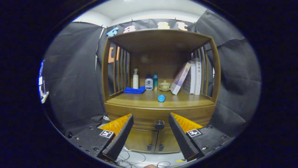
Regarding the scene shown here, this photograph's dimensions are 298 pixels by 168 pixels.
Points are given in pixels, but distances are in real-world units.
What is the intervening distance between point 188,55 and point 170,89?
0.385 meters

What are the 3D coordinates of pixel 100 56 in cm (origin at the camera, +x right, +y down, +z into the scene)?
(-83.0, -54.4, 93.6)

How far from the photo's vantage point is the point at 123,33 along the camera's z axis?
26.6cm

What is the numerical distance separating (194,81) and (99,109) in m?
1.430

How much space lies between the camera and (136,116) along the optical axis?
28.9 centimetres

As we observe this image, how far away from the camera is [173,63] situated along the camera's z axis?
57.9 centimetres

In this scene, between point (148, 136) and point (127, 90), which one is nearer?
point (148, 136)

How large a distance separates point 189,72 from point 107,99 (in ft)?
1.721

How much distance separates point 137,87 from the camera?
59.2 centimetres

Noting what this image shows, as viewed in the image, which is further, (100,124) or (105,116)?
(105,116)

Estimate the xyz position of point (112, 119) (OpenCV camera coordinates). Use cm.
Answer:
(-19.8, 20.2, 31.0)

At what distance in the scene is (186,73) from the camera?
0.419m

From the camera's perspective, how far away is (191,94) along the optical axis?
42.7 centimetres

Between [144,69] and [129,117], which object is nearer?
[129,117]

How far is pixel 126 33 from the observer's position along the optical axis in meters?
0.267

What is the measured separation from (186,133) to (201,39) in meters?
0.459

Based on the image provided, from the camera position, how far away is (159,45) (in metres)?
0.435
